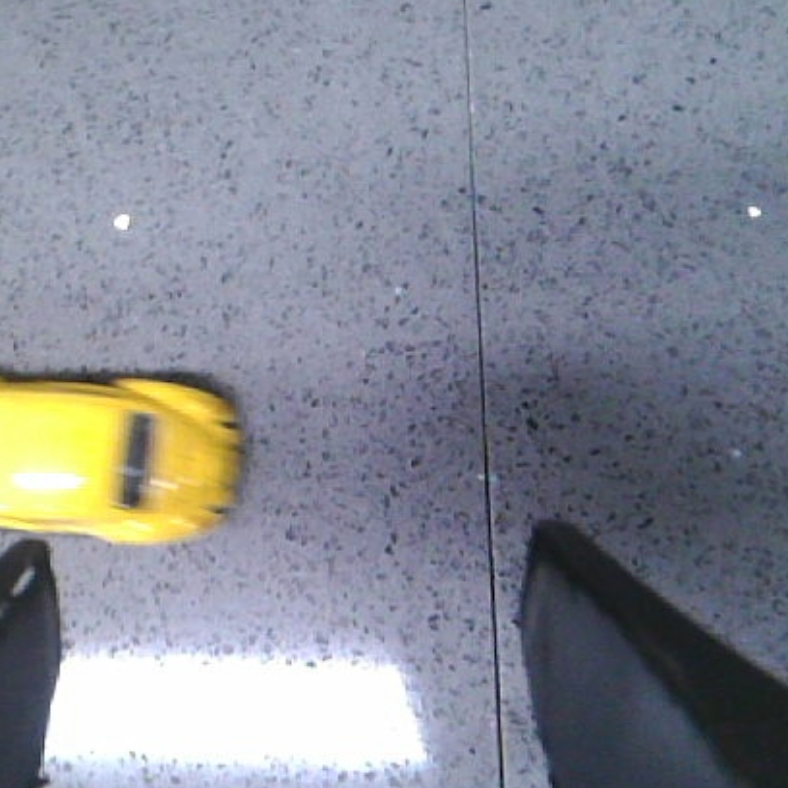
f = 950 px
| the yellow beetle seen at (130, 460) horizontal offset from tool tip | 4.6 centimeters to the left. |
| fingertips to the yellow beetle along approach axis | 13.3 centimeters. |
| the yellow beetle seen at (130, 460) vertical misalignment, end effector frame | 5.0 centimeters down. |
